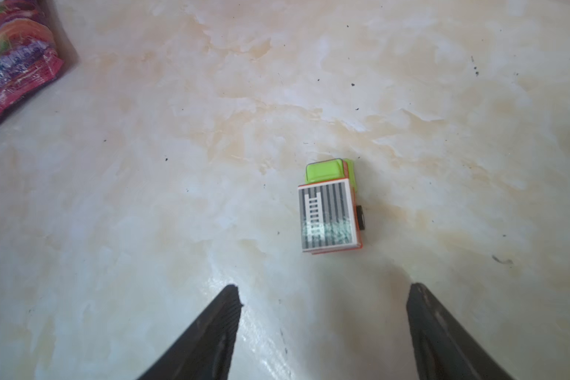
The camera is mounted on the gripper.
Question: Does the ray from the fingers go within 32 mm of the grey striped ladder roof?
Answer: yes

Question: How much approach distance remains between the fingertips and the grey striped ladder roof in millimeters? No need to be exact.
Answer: 31 mm

